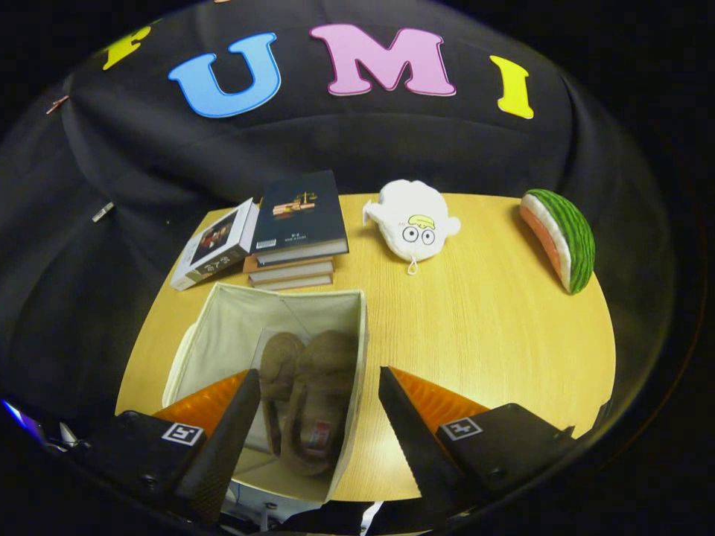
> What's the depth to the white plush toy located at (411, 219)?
approx. 44.2 cm
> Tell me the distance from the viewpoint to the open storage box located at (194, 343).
approx. 23.1 cm
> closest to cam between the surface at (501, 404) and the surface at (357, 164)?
the surface at (501, 404)
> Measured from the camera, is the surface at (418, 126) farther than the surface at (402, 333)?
yep
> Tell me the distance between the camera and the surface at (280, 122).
approx. 54.2 cm
